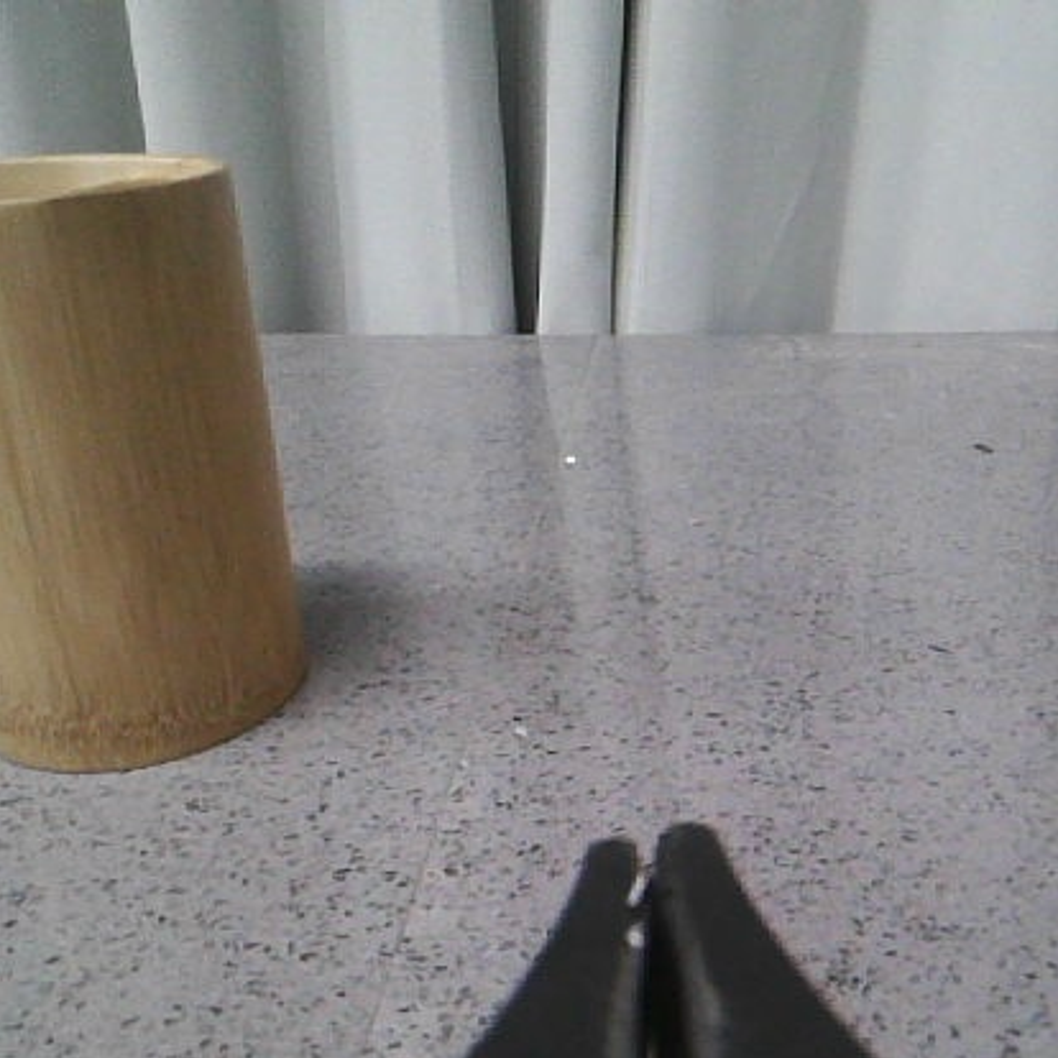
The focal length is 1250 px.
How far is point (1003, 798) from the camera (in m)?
0.28
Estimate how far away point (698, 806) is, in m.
0.28
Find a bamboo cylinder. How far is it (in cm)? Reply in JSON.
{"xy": [52, 305], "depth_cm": 24.7}
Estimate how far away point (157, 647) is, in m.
0.28
